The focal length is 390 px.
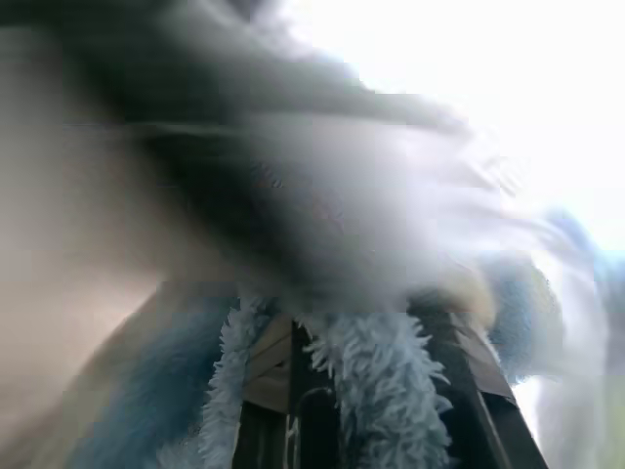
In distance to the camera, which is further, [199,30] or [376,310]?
[199,30]

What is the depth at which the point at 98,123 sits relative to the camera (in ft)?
0.353

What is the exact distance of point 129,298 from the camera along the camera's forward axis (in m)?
0.107

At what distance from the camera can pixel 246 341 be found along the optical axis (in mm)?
70

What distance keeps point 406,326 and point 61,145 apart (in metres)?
0.104

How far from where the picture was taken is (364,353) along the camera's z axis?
5.6cm

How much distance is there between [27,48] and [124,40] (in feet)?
0.080

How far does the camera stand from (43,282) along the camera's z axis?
0.349 feet

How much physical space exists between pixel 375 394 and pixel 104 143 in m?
0.099

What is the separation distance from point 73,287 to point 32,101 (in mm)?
52

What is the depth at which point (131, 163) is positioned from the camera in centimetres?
10.8

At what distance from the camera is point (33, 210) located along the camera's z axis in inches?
4.14

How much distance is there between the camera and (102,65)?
4.14 inches

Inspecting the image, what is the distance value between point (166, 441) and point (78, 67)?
0.098m

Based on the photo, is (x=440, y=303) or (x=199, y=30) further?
(x=199, y=30)

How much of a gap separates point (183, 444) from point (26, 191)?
0.263 feet

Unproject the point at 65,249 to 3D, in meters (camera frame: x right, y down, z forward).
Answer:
(-0.068, 0.004, 0.107)

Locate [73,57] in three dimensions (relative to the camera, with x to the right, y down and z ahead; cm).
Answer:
(-6.4, -4.8, 10.4)

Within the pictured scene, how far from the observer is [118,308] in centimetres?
10.7

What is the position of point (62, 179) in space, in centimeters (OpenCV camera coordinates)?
(-6.8, -1.6, 10.7)
